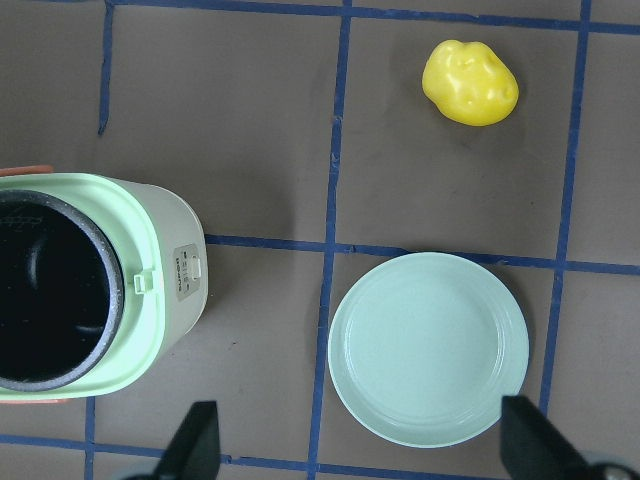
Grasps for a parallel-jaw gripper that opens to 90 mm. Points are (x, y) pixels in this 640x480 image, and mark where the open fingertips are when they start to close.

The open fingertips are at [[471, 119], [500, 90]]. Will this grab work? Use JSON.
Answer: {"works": false, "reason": "too_narrow"}

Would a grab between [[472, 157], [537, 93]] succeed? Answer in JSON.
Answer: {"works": false, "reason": "slips"}

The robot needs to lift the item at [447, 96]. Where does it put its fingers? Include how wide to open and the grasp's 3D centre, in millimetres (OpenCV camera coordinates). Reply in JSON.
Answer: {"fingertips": [[431, 117], [495, 50]], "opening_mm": 88, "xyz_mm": [134, -150, 452]}

